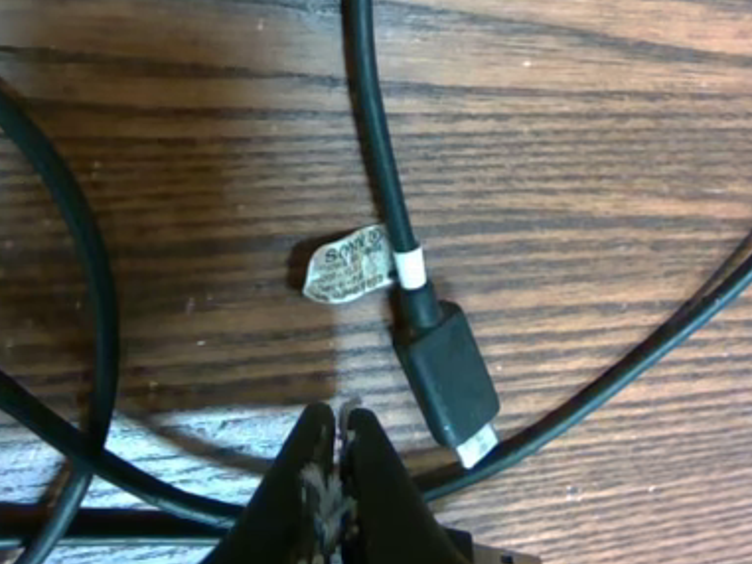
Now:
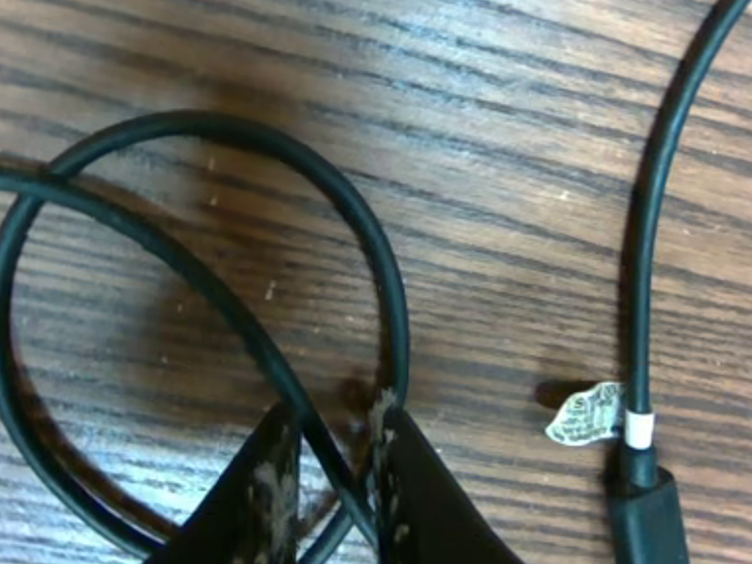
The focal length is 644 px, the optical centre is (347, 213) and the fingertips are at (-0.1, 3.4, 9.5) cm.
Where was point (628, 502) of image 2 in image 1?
[412, 347]
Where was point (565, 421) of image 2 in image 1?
[319, 278]
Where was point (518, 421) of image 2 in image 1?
[281, 290]
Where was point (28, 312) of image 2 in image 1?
out of view
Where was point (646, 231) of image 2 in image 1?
[362, 46]
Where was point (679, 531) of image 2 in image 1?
[477, 361]
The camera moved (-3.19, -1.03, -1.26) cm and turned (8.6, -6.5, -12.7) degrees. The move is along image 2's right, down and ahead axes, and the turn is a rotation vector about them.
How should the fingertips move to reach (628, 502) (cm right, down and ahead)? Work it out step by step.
In image 1: (412, 347)
Lens distortion: small
Corrected for the turn = (412, 347) rotated by (-8.6, 6.5, 12.7) degrees = (447, 475)
Shift in x = 447 - 628 = -181 px
Pixels from centre = 447 - 347 = 100 px
Depth = (focal length × move right - pixels from centre × move ahead) / shift = (644 × (-3.19) - 100 × (-1.26)) / (-181) = (-2054.36 - (-126)) / (-181) = -1928.36 / (-181) = 10.7 cm
Right of the camera = (x - centre x) × depth / focal length = (628 - 347) × 10.7 / 644 = 4.7 cm
Down from the camera = (y - centre y) × depth / focal length = (502 - 213) × 10.7 / 644 = 4.8 cm
Offset = (right, down, depth) - fingertips = (4.7, 4.8, 10.7) - (-0.1, 3.4, 9.5) = (4.8, 1.4, 1.2) cm
If I closed now, would that point be between the fingertips? maybe
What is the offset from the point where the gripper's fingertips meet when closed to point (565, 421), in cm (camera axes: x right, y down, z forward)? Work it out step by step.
In image 1: (319, 278)
Lens distortion: small
Corrected for the turn = (319, 278) rotated by (-8.6, 6.5, 12.7) degrees = (367, 377)
Shift in x = 367 - 565 = -198 px
Pixels from centre = 367 - 347 = 20 px
Depth = (focal length × move right - pixels from centre × move ahead) / shift = (644 × (-3.19) - 20 × (-1.26)) / (-198) = (-2054.36 - (-25.2)) / (-198) = -2029.16 / (-198) = 10.2 cm
Right of the camera = (x - centre x) × depth / focal length = (565 - 347) × 10.2 / 644 = 3.5 cm
Down from the camera = (y - centre y) × depth / focal length = (421 - 213) × 10.2 / 644 = 3.3 cm
Offset = (right, down, depth) - fingertips = (3.5, 3.3, 10.2) - (-0.1, 3.4, 9.5) = (3.6, -0.1, 0.7) cm
If I closed now, would that point be between the fingertips? maybe
